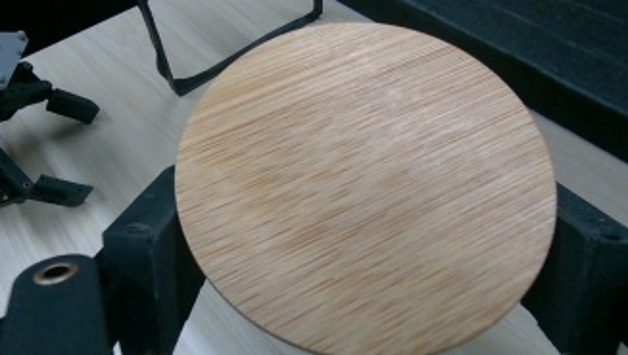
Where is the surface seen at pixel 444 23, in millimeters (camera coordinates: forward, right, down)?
(133, 42, -50)

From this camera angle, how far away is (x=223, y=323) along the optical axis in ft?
0.957

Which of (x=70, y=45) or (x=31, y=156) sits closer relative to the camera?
(x=31, y=156)

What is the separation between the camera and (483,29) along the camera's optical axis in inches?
5.07

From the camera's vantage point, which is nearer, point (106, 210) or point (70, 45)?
point (106, 210)

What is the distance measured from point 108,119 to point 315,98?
0.391 m

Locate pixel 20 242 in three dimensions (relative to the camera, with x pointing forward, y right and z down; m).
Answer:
(0.327, -0.230, 0.051)

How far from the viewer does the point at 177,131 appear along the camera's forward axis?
1.282 ft

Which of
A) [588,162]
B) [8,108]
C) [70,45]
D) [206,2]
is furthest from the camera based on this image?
[206,2]

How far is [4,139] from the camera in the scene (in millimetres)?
387

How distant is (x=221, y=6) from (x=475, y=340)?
0.448 metres

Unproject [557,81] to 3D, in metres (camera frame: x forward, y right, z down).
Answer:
(0.116, 0.069, -0.027)

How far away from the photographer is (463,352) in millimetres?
280

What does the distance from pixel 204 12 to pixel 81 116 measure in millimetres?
201

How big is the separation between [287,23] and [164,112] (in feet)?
0.599

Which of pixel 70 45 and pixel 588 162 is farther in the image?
pixel 70 45

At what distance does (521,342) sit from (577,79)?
0.740 ft

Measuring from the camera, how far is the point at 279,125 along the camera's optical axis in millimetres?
65

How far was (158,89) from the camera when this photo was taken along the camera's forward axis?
42.3cm

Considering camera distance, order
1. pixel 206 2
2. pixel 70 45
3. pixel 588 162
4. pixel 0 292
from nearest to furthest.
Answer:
pixel 0 292 → pixel 588 162 → pixel 70 45 → pixel 206 2

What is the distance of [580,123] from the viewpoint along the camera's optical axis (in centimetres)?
11.8

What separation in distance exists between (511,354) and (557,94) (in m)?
0.221

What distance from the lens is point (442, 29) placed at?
0.440 ft
